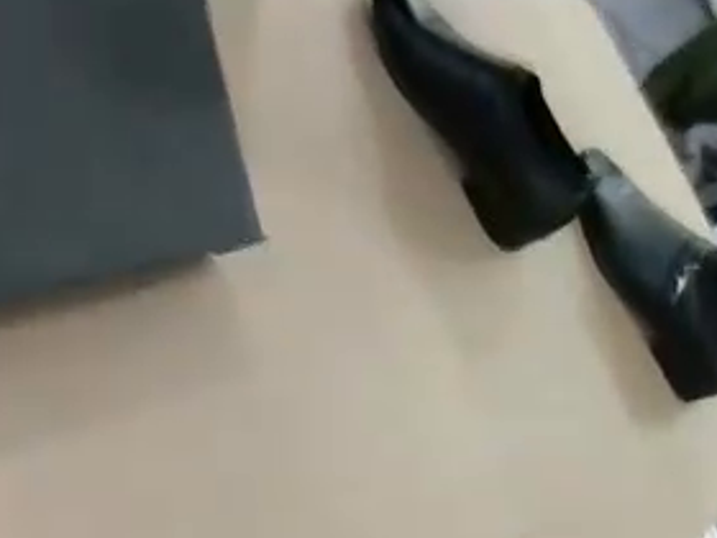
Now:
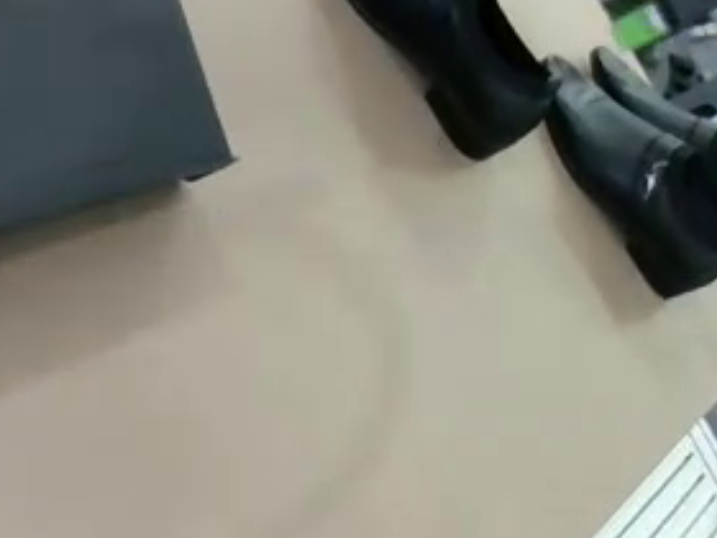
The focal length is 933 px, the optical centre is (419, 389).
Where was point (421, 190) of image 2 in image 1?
[450, 278]
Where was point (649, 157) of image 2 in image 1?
[681, 259]
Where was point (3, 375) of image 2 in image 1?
[9, 438]
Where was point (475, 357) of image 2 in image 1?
[491, 453]
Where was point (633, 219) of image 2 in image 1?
[661, 319]
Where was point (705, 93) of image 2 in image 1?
out of view
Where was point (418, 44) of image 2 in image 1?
[459, 128]
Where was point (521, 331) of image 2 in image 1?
[540, 429]
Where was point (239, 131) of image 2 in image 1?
[271, 204]
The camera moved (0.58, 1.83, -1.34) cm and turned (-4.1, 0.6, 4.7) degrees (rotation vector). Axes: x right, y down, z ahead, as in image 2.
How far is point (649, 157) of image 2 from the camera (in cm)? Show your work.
Match in image 1: (681, 259)
Lens distortion: too large to triangulate
Depth ≈ 84.7 cm
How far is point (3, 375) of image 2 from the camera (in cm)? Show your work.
Match in image 1: (9, 438)
Lens distortion: too large to triangulate
Depth ≈ 47.0 cm
